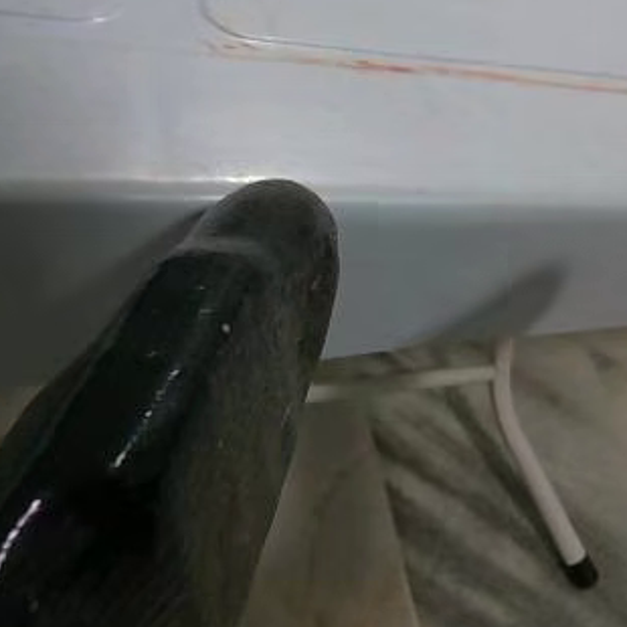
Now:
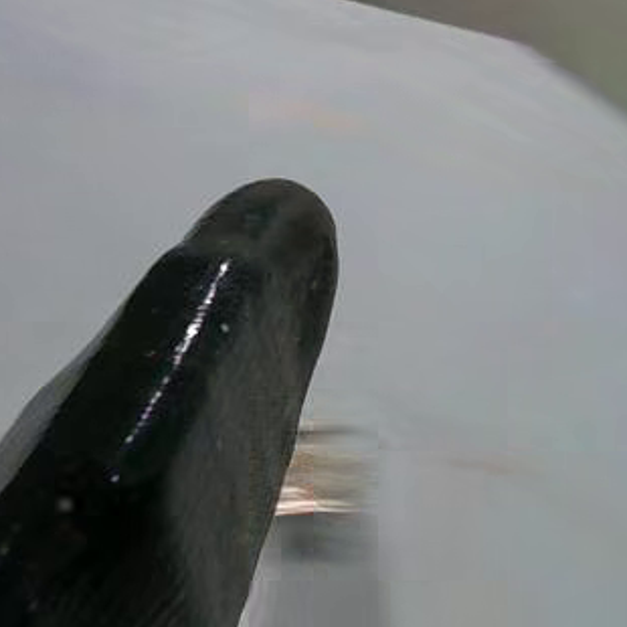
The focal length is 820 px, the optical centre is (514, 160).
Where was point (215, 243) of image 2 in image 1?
on the gripper
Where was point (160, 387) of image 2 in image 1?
on the gripper
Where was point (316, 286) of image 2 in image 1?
on the gripper
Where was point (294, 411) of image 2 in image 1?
on the gripper
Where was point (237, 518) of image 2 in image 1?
on the gripper
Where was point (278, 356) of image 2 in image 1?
on the gripper
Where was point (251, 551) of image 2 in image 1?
on the gripper
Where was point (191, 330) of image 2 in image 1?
on the gripper
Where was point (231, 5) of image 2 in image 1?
out of view
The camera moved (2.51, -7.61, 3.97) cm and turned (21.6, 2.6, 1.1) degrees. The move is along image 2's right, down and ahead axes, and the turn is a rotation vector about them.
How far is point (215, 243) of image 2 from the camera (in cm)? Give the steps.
In image 1: it moves with the camera, so can't triangulate
Depth by eye ≈ 7.9 cm
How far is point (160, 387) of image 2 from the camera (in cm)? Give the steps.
In image 1: it moves with the camera, so can't triangulate
Depth by eye ≈ 6.1 cm
